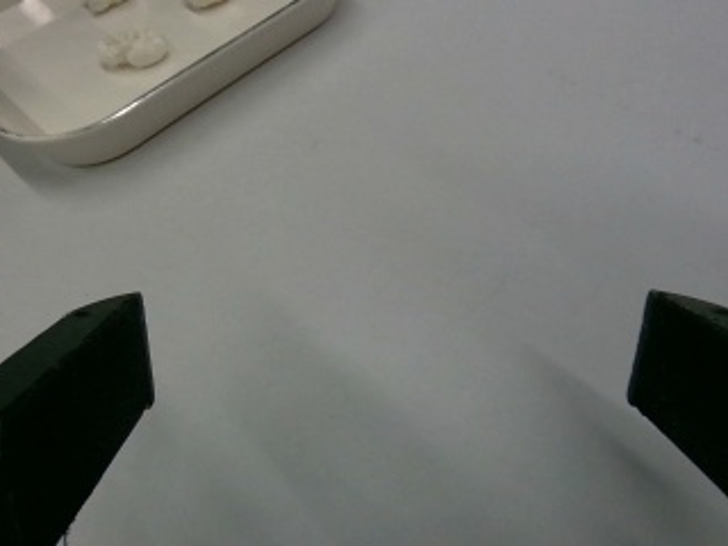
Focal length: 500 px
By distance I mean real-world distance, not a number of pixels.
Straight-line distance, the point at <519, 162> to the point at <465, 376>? Looks like 2.8 inches.
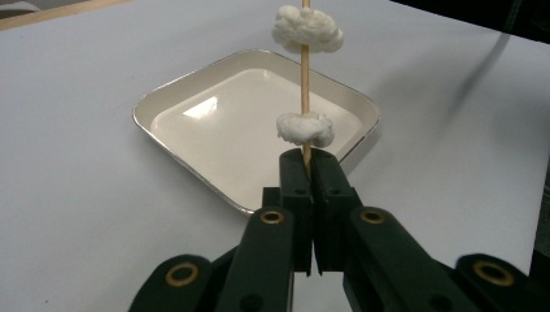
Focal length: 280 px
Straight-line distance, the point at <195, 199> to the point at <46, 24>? Looks like 12.6 inches.
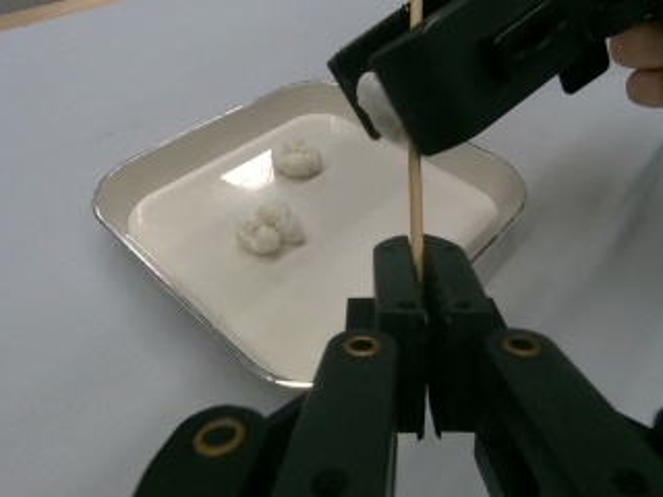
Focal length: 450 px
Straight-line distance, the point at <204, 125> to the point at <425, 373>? Looks like 7.4 inches.
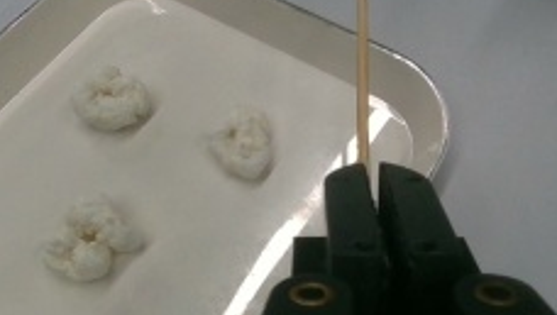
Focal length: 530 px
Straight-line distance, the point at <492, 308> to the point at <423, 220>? Looks like 0.8 inches.
